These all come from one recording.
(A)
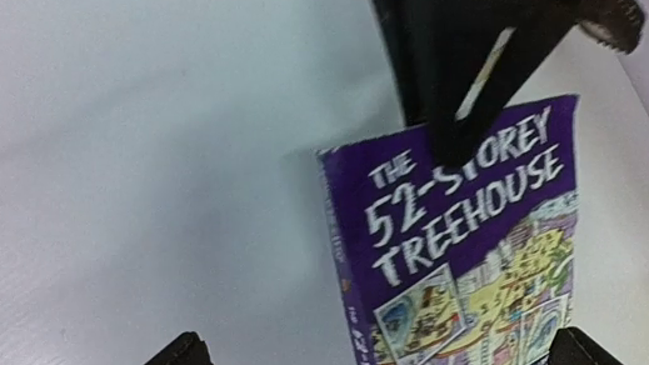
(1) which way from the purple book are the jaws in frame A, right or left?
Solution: left
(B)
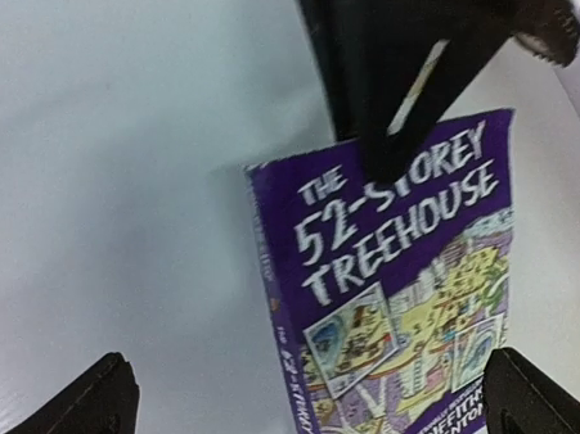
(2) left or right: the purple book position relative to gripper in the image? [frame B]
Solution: right
